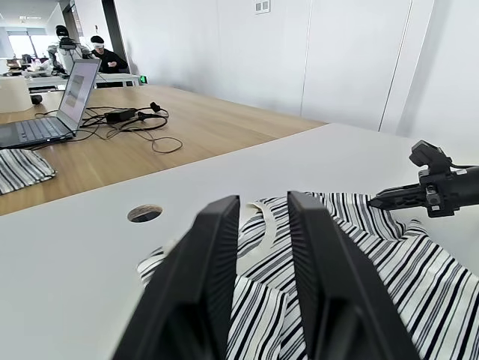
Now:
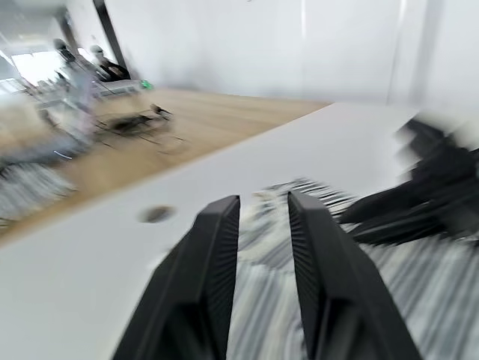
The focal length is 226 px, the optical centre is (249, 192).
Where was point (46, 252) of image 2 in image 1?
[23, 242]
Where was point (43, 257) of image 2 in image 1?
[19, 247]
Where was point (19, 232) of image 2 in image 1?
out of view
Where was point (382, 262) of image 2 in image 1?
hidden
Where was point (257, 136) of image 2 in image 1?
[253, 146]
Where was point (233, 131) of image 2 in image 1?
[230, 138]
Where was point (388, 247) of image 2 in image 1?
hidden
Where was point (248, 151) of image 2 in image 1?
[244, 159]
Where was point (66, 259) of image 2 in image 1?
[45, 251]
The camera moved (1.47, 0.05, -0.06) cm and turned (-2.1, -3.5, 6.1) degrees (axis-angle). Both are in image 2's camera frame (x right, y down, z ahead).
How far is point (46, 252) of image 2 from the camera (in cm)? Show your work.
Same point in image 1: (23, 242)
Lens distortion: small
With the camera's turn undone = (23, 242) rotated by (2.1, 3.5, -6.1) degrees = (56, 252)
Shift in x = 56 - 46 = 10 px
Pixels from centre = 56 - 249 = -193 px
Depth = (focal length · move right - pixels from centre · move ahead) / shift = (226 · 1.47 - (-193) · (-0.06)) / 10 = (332.22 - 11.58) / 10 = 320.64 / 10 = 32.1 cm
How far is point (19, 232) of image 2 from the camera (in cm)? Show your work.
Same point in image 1: out of view, so can't triangulate
Depth by eye ≈ 36.3 cm
